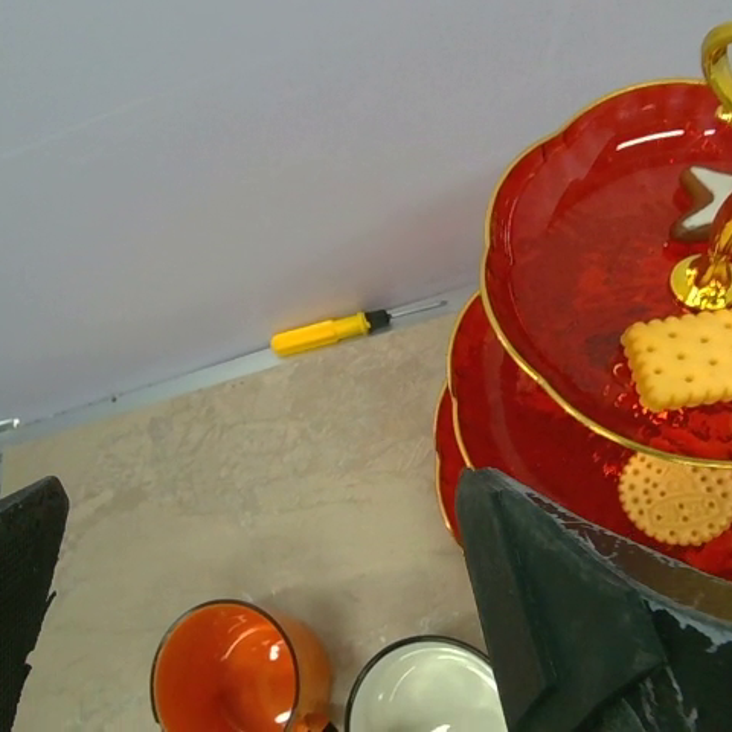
> If this photo were turned upside down, which would then appear lower in it: the orange mug or the gold handle?
(1) the orange mug
(2) the gold handle
2
> With x counting up from the image's left edge, would assigning the gold handle's x to the orange mug by mistake give an x that is too small or too large?
(1) too small
(2) too large
2
> If I poke the left side of the square yellow biscuit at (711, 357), as seen in the image, does it move closer to the orange mug?
(1) no
(2) yes
1
> Moving straight from the camera at a steady speed, which of the orange mug or the gold handle would be reached later?
(1) the orange mug
(2) the gold handle
1
> If this photo were flipped upside down, would the square yellow biscuit appear below the orange mug?
(1) yes
(2) no
1
> The gold handle sits toward which compass direction, west or east, if this photo was taken with the camera level and looking north?
(1) west
(2) east
2
